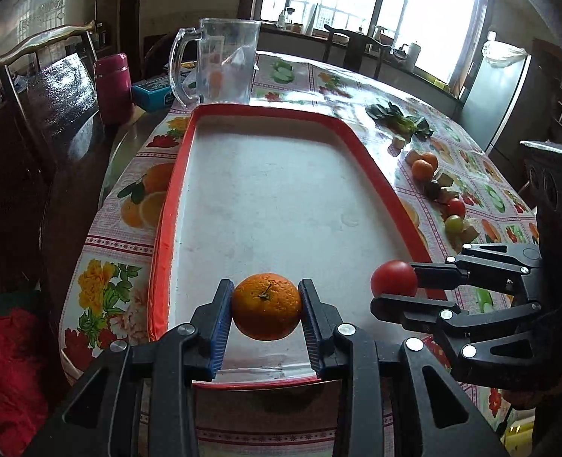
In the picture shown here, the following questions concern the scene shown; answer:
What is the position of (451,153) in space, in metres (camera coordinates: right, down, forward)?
(0.412, -0.175, 0.424)

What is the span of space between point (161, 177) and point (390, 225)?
0.234 m

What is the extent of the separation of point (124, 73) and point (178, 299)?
0.393 m

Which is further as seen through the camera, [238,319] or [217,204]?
[217,204]

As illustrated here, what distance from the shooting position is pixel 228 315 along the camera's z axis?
0.098 meters

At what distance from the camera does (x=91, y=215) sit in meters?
0.189

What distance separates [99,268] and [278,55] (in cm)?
54.0

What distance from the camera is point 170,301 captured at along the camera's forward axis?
0.130m

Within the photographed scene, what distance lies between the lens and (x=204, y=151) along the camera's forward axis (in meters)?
0.237

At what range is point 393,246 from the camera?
0.671ft

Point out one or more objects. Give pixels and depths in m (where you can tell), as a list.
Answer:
- clear pitcher [220,61]
- magenta flask [113,88]: 0.262 m
- red tomato [393,282]: 0.127 m
- green grape [454,224]: 0.233 m
- blue box [153,91]: 0.274 m

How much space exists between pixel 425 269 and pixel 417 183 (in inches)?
8.49

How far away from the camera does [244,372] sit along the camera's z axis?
0.118 metres

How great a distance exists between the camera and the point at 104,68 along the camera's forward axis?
228 millimetres

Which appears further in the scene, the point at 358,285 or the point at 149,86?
the point at 149,86

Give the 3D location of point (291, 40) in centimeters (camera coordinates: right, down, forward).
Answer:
(9.9, -125.8, 117.6)

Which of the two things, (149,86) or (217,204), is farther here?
(149,86)

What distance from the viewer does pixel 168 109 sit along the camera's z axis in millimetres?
302
